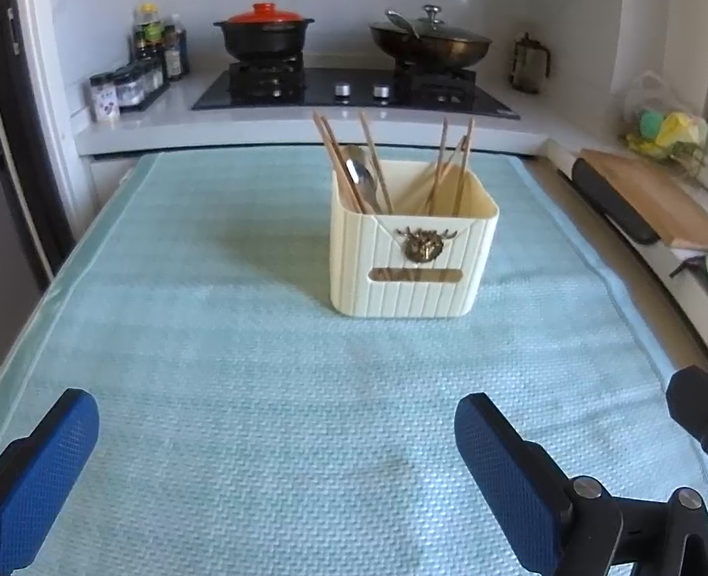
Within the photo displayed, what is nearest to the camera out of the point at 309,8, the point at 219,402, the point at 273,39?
the point at 219,402

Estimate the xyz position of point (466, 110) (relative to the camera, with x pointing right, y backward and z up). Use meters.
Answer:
(0.274, -0.906, 0.401)

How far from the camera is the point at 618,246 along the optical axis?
62.7 centimetres

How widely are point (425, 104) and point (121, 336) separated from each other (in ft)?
2.64

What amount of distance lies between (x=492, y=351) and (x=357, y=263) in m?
0.17

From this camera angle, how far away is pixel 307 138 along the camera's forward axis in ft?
2.62

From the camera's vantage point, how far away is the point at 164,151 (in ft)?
2.55

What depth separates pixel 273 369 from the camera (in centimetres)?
39.6

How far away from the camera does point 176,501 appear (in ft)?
0.92

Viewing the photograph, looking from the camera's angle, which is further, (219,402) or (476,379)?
(476,379)

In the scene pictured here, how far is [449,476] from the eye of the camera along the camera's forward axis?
32.3 centimetres

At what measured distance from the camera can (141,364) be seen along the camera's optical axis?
0.38 metres

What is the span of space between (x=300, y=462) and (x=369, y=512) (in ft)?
0.23

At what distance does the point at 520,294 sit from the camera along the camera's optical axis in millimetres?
511

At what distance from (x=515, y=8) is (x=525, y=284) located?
114.6 cm

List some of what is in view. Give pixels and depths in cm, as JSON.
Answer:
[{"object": "light blue mat", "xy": [278, 390], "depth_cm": 37.8}, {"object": "metal spoon", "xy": [358, 175], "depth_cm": 46.0}, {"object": "cream ribbed utensil holder", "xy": [413, 258], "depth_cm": 40.8}]

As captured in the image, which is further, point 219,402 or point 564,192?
point 564,192

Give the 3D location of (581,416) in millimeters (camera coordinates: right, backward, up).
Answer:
(235, -373, -127)
